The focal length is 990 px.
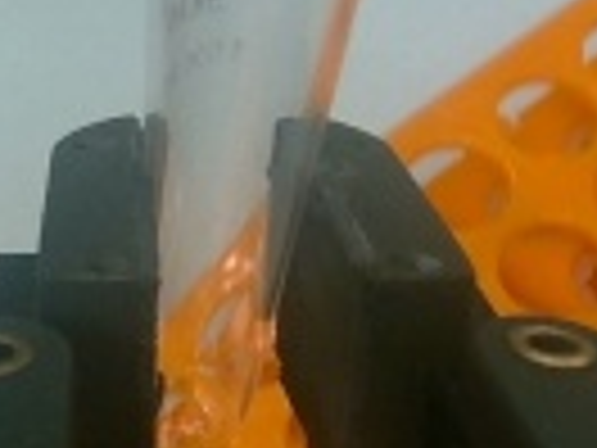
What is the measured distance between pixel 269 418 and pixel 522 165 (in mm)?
64

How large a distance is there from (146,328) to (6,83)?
0.21m

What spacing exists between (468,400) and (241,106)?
0.03 metres

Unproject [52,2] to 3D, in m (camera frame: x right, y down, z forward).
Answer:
(-0.073, -0.066, 0.283)

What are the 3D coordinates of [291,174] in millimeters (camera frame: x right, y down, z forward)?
(-1, -4, 83)

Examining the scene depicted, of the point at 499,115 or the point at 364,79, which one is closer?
the point at 499,115

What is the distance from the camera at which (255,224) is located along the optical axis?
8.6 cm

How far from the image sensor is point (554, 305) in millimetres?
166

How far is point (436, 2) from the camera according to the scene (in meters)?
0.27

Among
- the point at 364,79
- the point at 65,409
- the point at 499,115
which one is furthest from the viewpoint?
the point at 364,79

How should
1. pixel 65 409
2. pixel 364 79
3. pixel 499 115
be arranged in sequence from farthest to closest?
pixel 364 79
pixel 499 115
pixel 65 409

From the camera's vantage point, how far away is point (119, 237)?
8.2cm

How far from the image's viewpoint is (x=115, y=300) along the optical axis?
0.08 meters

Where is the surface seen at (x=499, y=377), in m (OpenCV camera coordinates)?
(0.014, 0.011, 0.074)

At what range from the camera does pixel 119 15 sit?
278mm

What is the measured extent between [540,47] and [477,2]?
0.08 m

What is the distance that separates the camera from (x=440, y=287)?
8.0cm

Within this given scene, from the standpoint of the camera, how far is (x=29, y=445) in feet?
0.20

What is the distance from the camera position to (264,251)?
0.09 m

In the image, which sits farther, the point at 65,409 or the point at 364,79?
the point at 364,79

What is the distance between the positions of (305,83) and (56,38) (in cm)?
21.5
